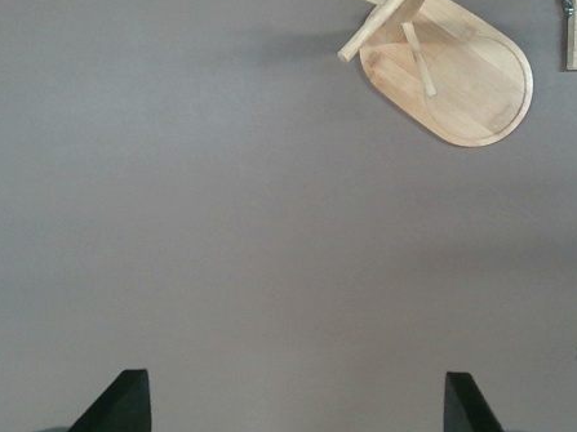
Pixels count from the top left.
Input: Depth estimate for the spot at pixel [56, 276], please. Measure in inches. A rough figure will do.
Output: 27 in
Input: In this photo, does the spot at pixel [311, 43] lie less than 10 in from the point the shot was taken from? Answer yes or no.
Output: No
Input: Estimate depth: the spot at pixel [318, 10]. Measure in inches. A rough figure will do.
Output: 23 in
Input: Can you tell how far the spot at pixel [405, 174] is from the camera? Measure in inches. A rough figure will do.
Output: 24 in
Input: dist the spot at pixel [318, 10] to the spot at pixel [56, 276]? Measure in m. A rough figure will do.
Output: 0.47 m
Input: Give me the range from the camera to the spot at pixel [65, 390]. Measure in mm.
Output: 702 mm
